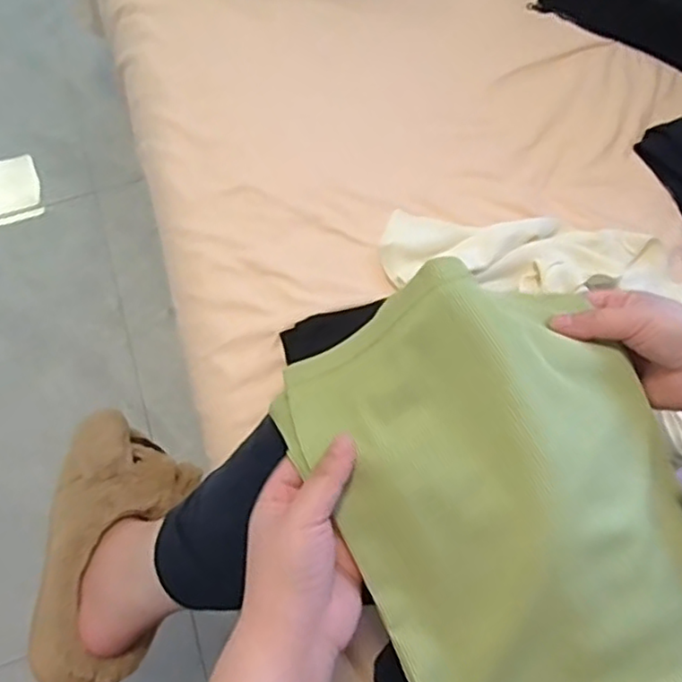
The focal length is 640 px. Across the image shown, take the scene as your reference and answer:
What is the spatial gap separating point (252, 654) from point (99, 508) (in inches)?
13.99

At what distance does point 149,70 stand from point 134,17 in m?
0.11

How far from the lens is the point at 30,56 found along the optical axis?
1.52m

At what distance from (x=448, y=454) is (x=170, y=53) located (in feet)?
2.17

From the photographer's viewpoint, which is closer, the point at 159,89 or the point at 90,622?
the point at 90,622

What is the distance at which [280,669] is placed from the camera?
314mm

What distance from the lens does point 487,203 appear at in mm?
701

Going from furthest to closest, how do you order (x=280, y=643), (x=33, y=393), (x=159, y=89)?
(x=33, y=393) > (x=159, y=89) > (x=280, y=643)

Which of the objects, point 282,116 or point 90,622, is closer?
point 90,622

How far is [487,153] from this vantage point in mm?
730

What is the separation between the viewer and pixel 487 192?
709mm

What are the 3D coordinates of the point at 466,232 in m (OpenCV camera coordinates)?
(0.129, -0.107, 0.638)

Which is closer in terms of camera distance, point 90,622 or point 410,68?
point 90,622

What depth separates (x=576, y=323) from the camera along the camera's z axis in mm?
425

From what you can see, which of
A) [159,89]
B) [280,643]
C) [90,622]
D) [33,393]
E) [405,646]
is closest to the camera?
[280,643]

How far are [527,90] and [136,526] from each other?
2.164ft

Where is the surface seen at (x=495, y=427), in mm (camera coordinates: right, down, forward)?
(93, 52, 370)

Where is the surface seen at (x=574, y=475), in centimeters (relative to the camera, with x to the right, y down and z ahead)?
(13.7, 7.9, 36.1)

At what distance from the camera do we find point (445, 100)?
2.542 feet

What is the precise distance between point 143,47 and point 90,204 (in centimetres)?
57.1

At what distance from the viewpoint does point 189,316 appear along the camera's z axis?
2.238 ft

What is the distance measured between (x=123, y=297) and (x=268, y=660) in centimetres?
100.4

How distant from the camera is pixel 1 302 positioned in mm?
1237
